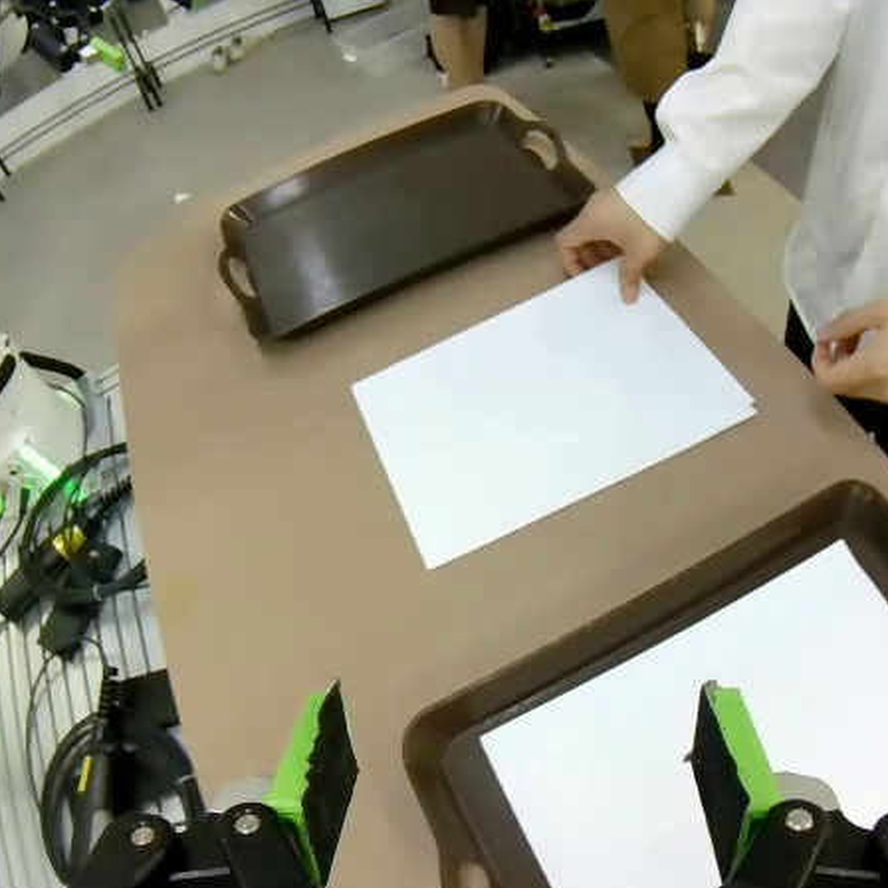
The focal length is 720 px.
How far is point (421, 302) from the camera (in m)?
0.691
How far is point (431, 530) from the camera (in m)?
0.558
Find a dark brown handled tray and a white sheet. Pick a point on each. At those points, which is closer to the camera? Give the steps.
Dark brown handled tray: pixel (460, 795), depth ≈ 44.7 cm
White sheet: pixel (569, 393), depth ≈ 60.6 cm
Depths: 44.7 < 60.6
Answer: dark brown handled tray
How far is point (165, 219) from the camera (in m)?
2.537
